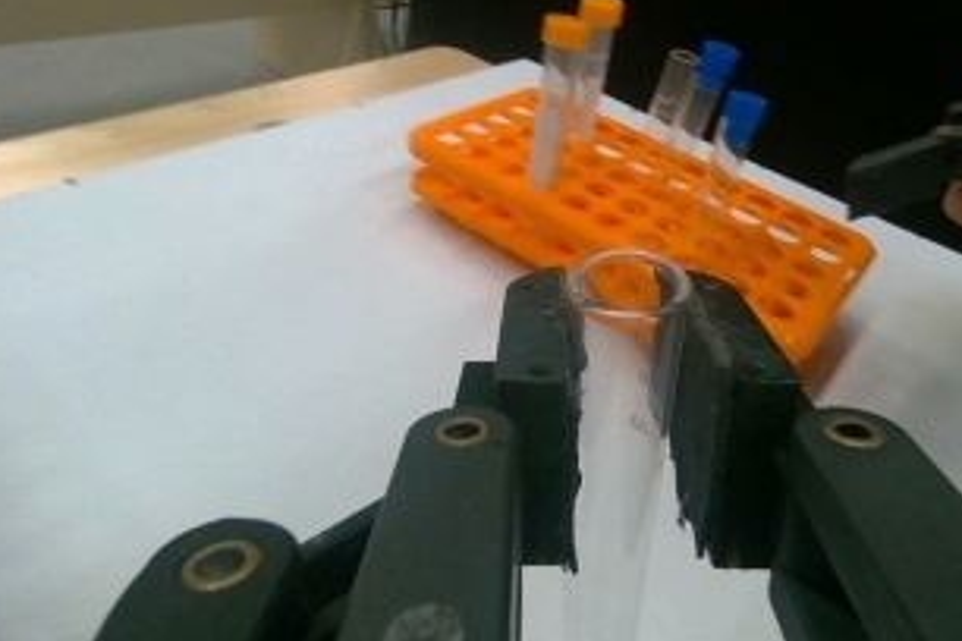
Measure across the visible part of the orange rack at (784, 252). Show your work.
Actual span ≈ 24.7 cm
Opposite edges: (416, 129), (845, 301)
Apparent span = √((845 − 416)² + (301 − 129)²) = 462 px
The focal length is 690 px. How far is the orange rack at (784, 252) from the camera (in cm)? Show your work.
Distance from the camera = focal length × actual span ÷ apparent span = 690 × 24.7 ÷ 462 = 36.9 cm
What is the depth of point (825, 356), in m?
0.367
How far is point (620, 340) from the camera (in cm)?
8.6
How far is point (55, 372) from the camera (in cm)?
27.5
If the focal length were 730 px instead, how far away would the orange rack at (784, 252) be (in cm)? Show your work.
Distance from the camera = focal length × actual span ÷ apparent span = 730 × 24.7 ÷ 462 = 39.0 cm
